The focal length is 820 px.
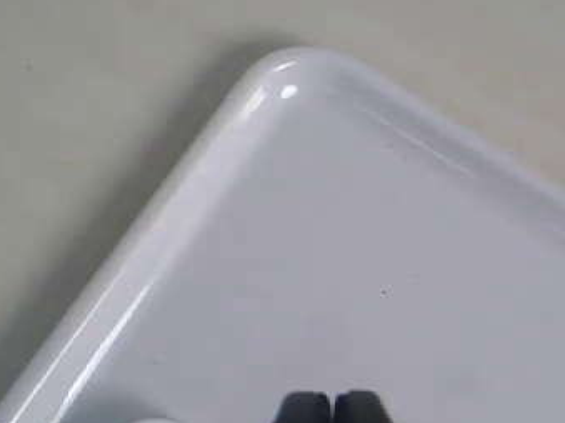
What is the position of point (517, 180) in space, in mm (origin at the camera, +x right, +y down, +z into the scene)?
(88, -12, 305)

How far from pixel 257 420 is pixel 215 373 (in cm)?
2.0

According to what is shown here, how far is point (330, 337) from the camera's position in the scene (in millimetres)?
279

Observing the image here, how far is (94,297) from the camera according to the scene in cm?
26.5

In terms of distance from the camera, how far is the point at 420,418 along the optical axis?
27.4cm

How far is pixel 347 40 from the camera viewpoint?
12.60 inches

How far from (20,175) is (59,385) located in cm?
7.3

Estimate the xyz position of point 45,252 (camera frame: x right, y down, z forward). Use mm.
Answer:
(-78, 14, 275)

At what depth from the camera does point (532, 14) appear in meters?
0.34

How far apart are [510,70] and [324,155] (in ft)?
0.29

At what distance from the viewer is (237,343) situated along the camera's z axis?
273 mm

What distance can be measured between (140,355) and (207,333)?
22 millimetres

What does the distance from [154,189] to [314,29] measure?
90 mm

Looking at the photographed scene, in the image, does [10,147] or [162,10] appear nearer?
[10,147]

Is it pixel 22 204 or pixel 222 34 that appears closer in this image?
pixel 22 204

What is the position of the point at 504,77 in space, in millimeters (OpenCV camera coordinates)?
(88, -54, 325)

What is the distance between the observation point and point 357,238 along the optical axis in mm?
292

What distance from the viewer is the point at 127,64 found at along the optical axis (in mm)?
301

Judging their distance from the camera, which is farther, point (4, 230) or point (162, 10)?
point (162, 10)

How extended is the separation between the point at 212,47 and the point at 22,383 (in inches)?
5.38

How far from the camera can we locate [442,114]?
0.31 meters
